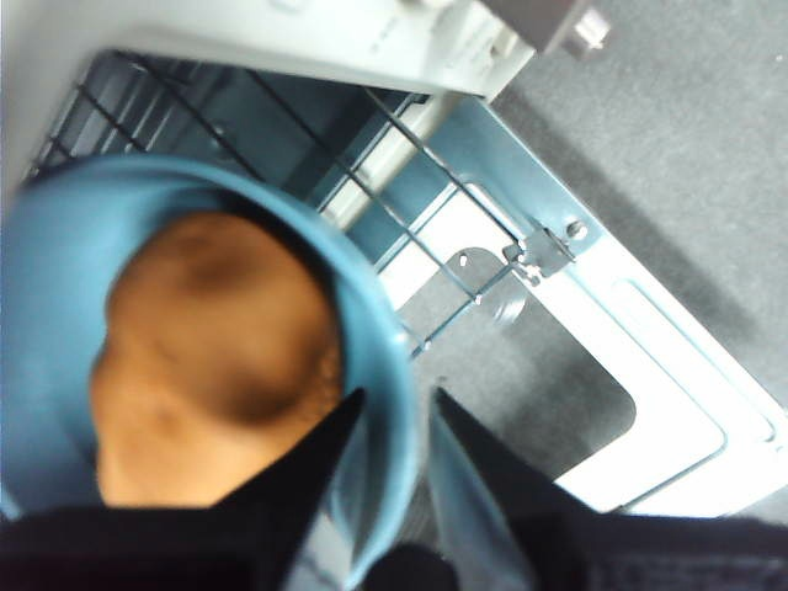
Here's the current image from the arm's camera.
State the gripper-frame displacement from the fingertips to the smooth orange-brown potato. Use cm. A rough figure will do.
4 to the left / 1 up / 0 back
